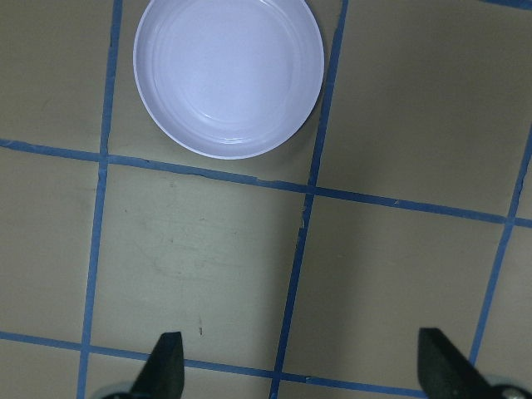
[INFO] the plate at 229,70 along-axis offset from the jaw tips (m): 0.290
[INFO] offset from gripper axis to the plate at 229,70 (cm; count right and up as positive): (-5.7, 17.2)
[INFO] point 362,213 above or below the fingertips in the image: above
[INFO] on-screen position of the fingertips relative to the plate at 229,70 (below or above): below
